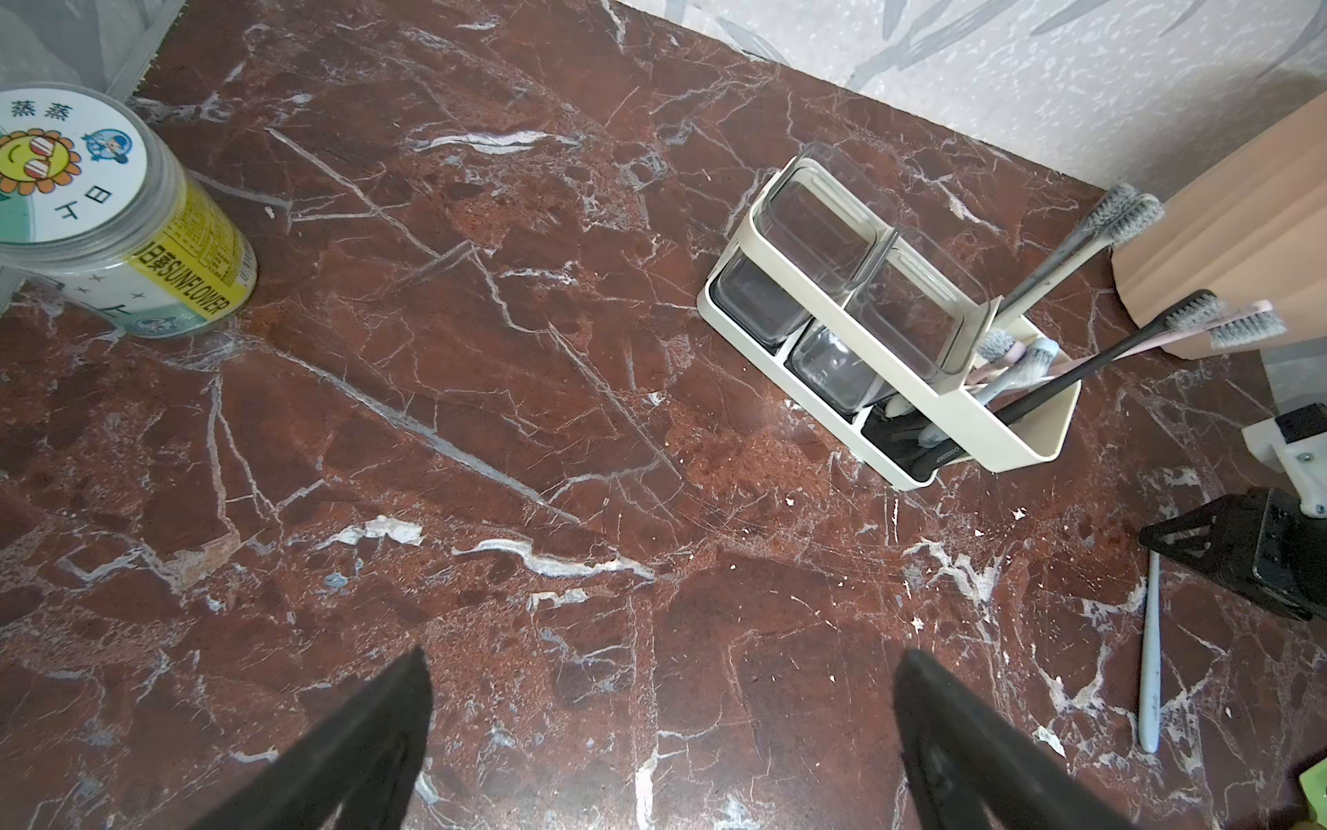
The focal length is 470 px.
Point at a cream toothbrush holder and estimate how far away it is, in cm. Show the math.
Pixel: (1002, 447)
Edge pixels: (738, 227), (1036, 463)
Apparent span = √((1036 − 738)² + (463 − 227)²) = 380 px
Physical span ≈ 21.9 cm
Depth = focal length × physical span / apparent span = 470 × 21.9 / 380 = 27.1 cm
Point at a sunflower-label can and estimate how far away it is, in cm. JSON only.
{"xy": [113, 226], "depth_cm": 20.5}
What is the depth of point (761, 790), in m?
0.289
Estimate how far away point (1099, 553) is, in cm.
41.2
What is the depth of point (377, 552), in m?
0.270
